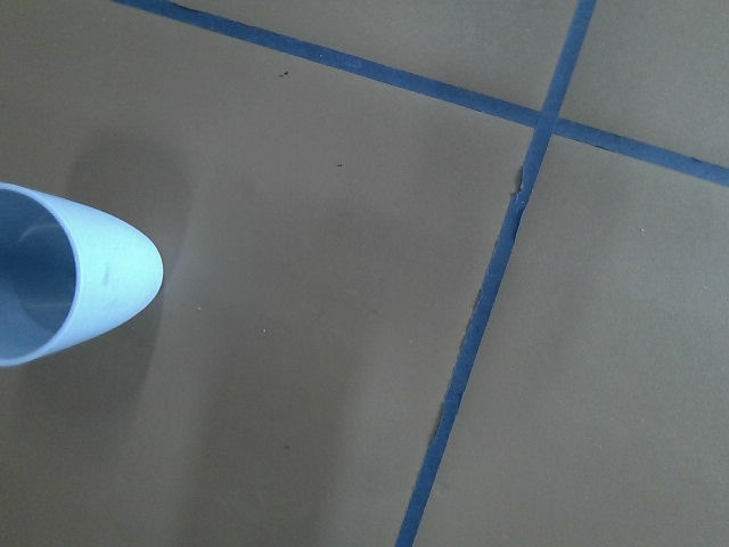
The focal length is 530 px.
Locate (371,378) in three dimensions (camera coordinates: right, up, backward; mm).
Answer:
(4, -65, -319)

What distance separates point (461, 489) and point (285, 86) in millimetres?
266

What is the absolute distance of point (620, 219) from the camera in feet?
1.006

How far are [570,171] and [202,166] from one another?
220mm

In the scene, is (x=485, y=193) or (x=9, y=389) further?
(x=9, y=389)

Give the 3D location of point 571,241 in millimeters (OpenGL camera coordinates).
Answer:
(120, 18, -309)

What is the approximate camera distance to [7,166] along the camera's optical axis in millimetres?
332

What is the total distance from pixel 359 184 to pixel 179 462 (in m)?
0.205

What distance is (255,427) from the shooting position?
1.065 ft

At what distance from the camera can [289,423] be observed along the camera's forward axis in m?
0.323

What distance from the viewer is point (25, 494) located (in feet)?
1.104

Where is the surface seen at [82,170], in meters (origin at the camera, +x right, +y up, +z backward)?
(-0.177, 0.063, -0.328)

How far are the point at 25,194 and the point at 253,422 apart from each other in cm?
17.8

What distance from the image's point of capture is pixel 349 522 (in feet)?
1.056

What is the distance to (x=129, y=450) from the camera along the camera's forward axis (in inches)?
13.02

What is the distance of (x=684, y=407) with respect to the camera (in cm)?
30.7

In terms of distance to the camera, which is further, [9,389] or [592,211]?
[9,389]

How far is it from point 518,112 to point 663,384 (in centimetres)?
18.0

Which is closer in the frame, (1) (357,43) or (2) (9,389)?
(1) (357,43)

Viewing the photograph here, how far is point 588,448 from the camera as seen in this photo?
12.27 inches

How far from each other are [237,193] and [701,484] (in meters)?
0.326
